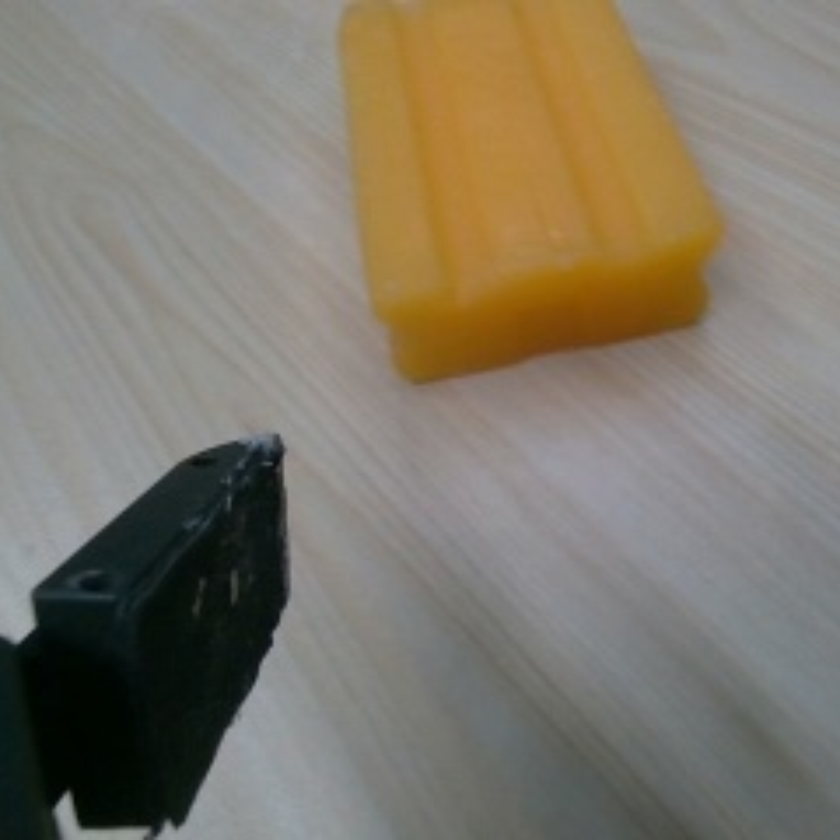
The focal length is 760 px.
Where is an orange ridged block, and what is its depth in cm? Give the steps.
Position in the image: (544, 218)
Opposite edges: (357, 196), (681, 142)
Span in pixels = sqrt((681 - 357)**2 + (196 - 142)**2) = 328 px
True span ~ 7.0 cm
Distance from the camera = focal length * true span / span in pixels = 760 * 7.0 / 328 = 16.2 cm
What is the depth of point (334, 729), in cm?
13.5
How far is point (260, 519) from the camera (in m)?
0.09
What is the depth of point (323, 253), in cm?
19.6
